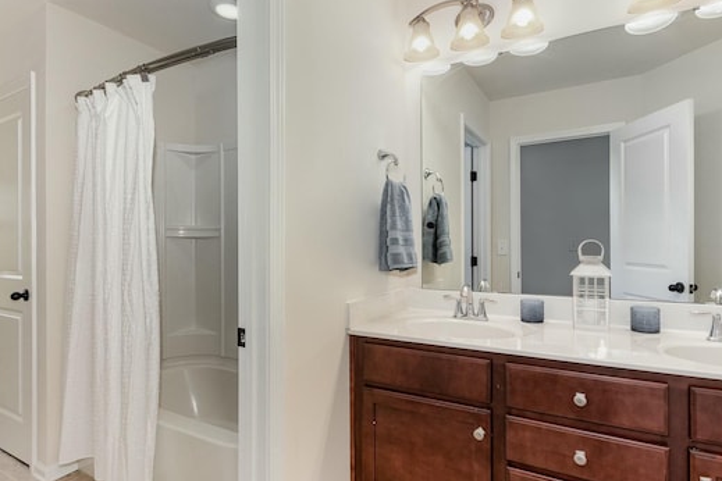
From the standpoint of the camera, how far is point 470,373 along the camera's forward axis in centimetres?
135

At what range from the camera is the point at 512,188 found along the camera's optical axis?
1.95m

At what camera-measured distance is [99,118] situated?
204 centimetres

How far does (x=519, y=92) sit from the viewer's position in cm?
189

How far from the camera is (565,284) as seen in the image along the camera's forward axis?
1749 millimetres

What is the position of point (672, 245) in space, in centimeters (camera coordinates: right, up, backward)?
(123, -2, -158)

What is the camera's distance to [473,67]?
1974mm

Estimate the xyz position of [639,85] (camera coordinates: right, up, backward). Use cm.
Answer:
(115, 64, -166)

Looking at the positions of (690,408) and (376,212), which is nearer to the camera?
(690,408)

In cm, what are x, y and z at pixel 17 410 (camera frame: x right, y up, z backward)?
(-193, -96, -231)

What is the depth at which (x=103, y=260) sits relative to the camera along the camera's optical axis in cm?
194

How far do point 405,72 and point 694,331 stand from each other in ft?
5.56

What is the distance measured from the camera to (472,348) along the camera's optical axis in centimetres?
134

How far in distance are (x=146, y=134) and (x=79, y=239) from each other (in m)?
0.63

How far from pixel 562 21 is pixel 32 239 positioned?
2.85 metres

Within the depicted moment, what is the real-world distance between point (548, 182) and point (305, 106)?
1.18m

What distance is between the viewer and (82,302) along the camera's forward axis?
6.64 feet

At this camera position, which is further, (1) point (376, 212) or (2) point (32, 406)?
(2) point (32, 406)

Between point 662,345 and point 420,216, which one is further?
point 420,216

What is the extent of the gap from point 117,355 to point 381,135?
1569 mm

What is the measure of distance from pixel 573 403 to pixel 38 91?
2846 millimetres

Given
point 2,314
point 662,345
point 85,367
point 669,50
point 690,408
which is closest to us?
point 690,408

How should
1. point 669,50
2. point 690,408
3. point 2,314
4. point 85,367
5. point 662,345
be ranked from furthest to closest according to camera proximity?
point 2,314
point 85,367
point 669,50
point 662,345
point 690,408
